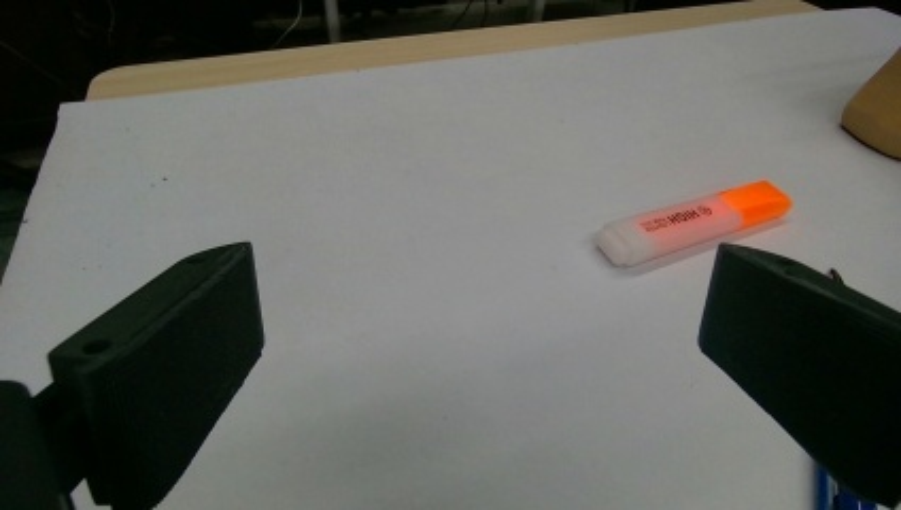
(1) What's the actual width across the orange highlighter?
Solution: 2.4 centimetres
(2) What depth would a depth sensor at the camera report for the orange highlighter?
Solution: 24.2 centimetres
